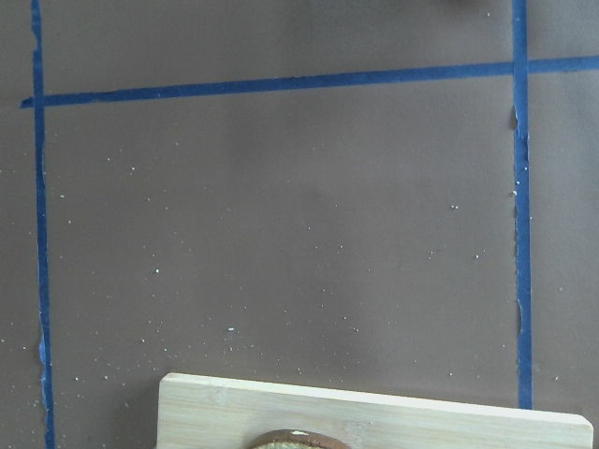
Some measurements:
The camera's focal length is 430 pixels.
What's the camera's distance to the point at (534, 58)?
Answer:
326mm
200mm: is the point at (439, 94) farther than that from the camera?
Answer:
yep
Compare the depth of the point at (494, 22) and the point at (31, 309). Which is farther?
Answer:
the point at (31, 309)
